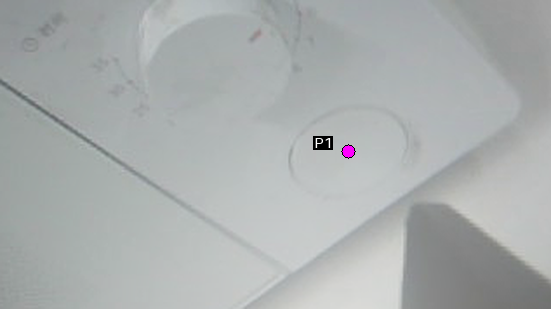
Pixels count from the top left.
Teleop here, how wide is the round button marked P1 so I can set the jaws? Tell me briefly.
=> The breadth of the round button marked P1 is about 3.5 cm.
